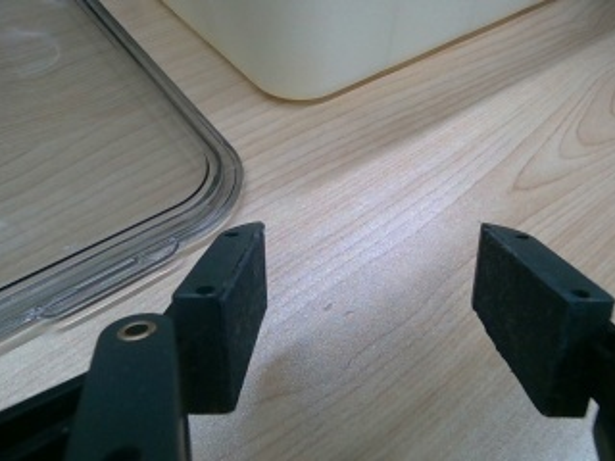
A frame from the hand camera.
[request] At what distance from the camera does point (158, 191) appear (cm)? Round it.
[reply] 15 cm
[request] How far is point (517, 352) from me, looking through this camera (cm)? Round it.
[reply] 8 cm
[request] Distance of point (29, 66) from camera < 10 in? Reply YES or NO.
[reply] YES
